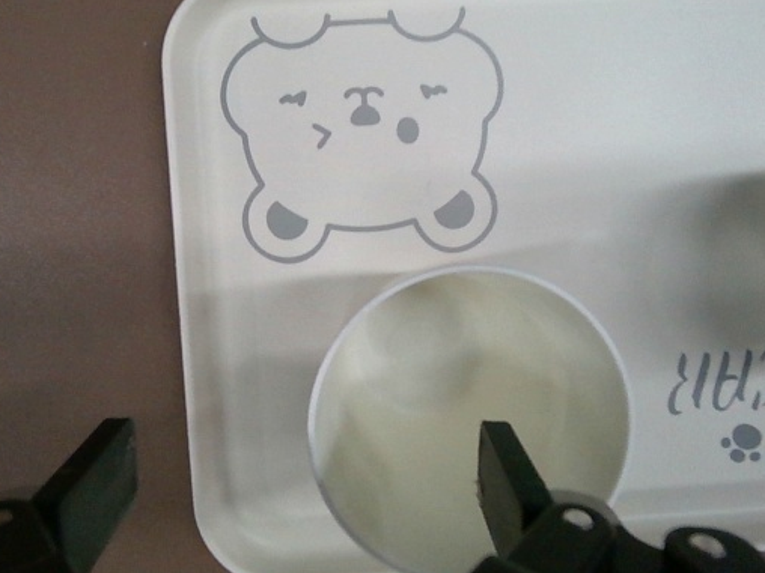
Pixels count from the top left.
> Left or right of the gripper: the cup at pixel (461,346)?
From what I can see, right.
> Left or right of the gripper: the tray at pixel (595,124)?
From what I can see, right.
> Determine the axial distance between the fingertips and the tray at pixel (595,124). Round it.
Approximately 6 centimeters.
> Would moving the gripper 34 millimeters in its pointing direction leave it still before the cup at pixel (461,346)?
Yes.
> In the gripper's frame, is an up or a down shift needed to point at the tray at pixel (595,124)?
Go up.
